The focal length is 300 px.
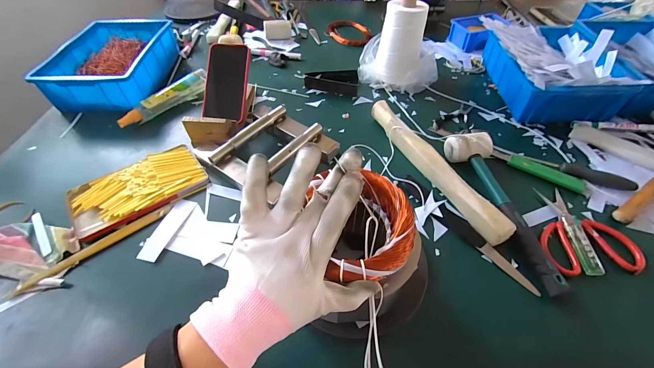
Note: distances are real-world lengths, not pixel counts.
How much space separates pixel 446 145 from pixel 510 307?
27.2 cm

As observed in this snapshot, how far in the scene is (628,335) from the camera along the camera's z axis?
0.37 m

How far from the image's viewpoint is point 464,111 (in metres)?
0.62

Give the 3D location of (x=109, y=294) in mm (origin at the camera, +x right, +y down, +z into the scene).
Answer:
(-284, 144, 386)

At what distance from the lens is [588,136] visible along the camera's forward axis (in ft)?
1.82

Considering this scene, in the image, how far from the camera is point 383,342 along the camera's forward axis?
360mm

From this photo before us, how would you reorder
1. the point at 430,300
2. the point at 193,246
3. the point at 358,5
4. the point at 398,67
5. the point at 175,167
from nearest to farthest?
the point at 430,300, the point at 193,246, the point at 175,167, the point at 398,67, the point at 358,5

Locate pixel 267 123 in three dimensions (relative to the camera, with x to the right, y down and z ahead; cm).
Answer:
(-11.1, -11.4, 55.8)

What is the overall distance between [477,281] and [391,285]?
0.19m

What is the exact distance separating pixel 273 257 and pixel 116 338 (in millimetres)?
283

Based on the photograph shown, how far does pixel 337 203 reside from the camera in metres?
0.22

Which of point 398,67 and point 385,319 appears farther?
point 398,67

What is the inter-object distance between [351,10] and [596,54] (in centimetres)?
88.8

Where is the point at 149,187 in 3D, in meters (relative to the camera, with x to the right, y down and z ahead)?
(-0.290, 0.006, 0.485)

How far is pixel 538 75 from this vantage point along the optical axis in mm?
541

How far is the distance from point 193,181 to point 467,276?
0.45 meters

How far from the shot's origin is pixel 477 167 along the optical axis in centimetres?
50.4

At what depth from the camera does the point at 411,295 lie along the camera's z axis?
0.38 meters

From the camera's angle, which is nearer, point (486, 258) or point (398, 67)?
point (486, 258)

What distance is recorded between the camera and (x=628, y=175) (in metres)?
0.49

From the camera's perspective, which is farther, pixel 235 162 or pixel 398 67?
pixel 398 67

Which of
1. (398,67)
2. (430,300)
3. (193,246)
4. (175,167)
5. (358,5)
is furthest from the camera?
(358,5)

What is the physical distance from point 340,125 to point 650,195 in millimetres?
507
